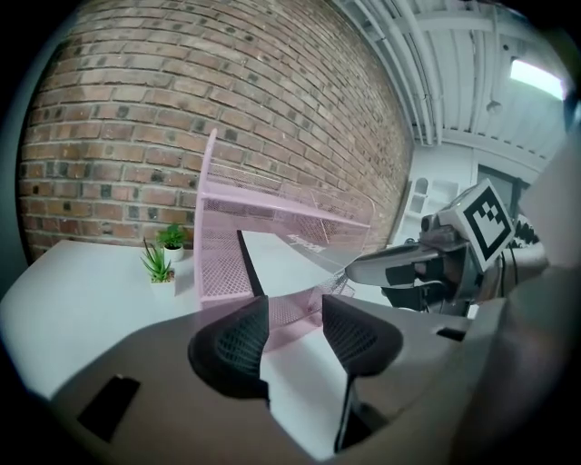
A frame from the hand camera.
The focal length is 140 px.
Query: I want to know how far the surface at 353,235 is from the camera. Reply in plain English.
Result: 22.2 centimeters or so.
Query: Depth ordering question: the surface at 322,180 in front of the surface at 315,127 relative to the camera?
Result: no
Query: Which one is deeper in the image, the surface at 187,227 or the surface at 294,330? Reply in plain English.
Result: The surface at 187,227 is further.
